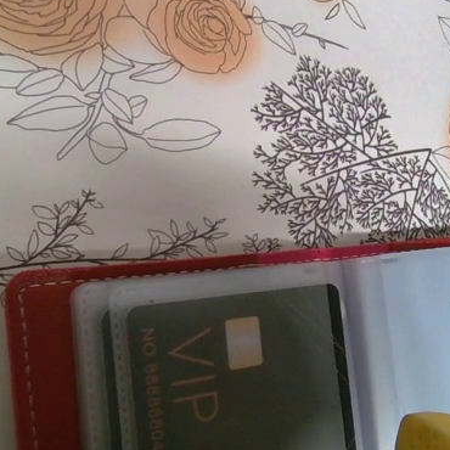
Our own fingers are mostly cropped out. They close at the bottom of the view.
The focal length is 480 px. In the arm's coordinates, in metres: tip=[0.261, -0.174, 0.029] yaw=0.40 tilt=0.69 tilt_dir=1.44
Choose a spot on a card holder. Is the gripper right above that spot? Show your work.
Card holder: pixel (33, 381)
Going straight down, the gripper lands at: (186, 425)
Gap right in the picture ≈ -0.030 m
Gap up in the picture ≈ 0.011 m
Picture right, in the arm's axes = (cos(yaw), sin(yaw)) = (cos(0.40), sin(0.40)) = (0.921, 0.389)
Picture up, in the arm's axes = (-sin(yaw), cos(yaw)) = (-0.389, 0.921)
Move = gap right * picture right + gap up * picture up = -0.030 * (0.921, 0.389) + 0.011 * (-0.389, 0.921) = (-0.032, -0.002) m
New position = tip + move = (0.261, -0.174) + (-0.032, -0.002) = (0.229, -0.176) m
Length of the move = sqrt((-0.032)^2 + (-0.002)^2) = 0.032 m
Lined up (within 0.02 m)? 0.032 >= 0.02, so no
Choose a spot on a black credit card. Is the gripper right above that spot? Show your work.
Black credit card: pixel (240, 428)
Going straight down, the gripper lands at: (186, 425)
Gap right in the picture ≈ 0.012 m
Gap up in the picture ≈ -0.002 m
Picture right, in the arm's axes = (cos(yaw), sin(yaw)) = (cos(0.40), sin(0.40)) = (0.921, 0.389)
Picture up, in the arm's axes = (-sin(yaw), cos(yaw)) = (-0.389, 0.921)
Move = gap right * picture right + gap up * picture up = 0.012 * (0.921, 0.389) + (-0.002) * (-0.389, 0.921) = (0.012, 0.003) m
New position = tip + move = (0.261, -0.174) + (0.012, 0.003) = (0.273, -0.171) m
Length of the move = sqrt(0.012^2 + 0.003^2) = 0.012 m
Lined up (within 0.02 m)? 0.012 < 0.02, so yes
